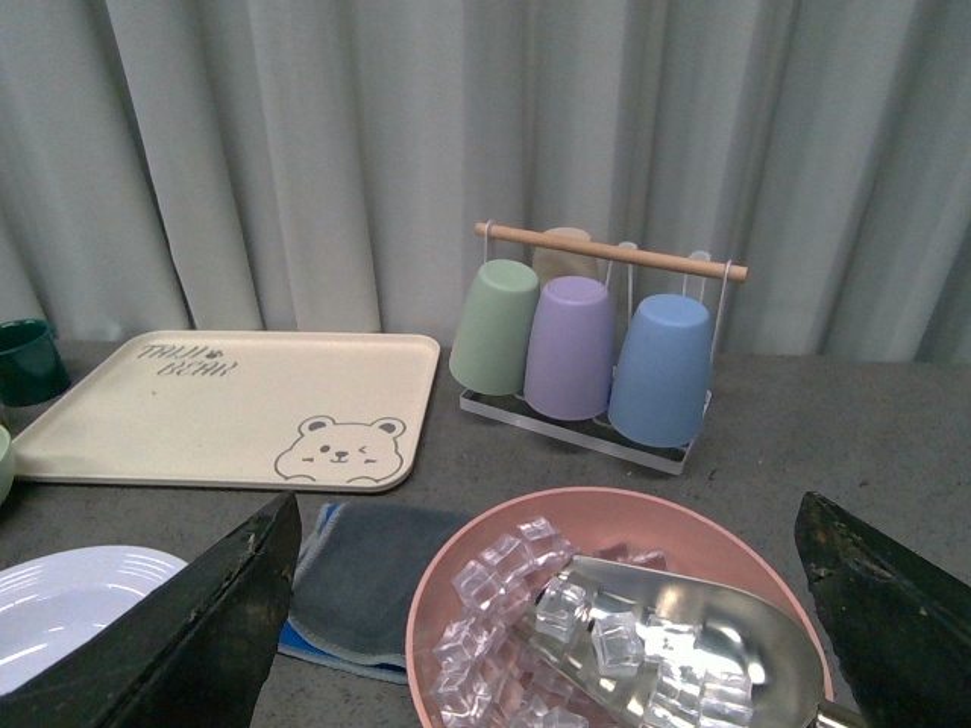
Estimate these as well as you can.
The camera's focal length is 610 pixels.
To be level with the plate at [58, 598], the gripper must still advance 7.7 inches.
From the wrist cam's viewpoint, getting the tool on the plate at [58, 598] means going down.
Measured sideways from the fingers, the position of the plate at [58, 598] is 11.7 inches to the left.
